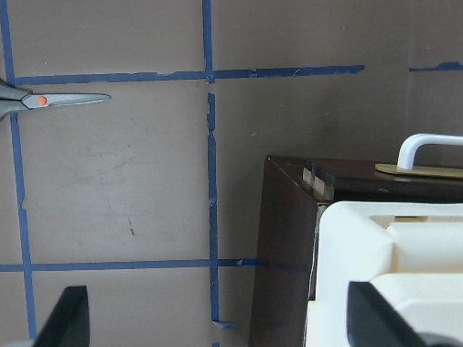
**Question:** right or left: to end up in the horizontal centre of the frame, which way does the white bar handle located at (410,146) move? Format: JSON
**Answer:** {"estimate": "left"}

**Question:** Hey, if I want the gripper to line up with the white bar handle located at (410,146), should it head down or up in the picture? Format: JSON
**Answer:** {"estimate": "up"}

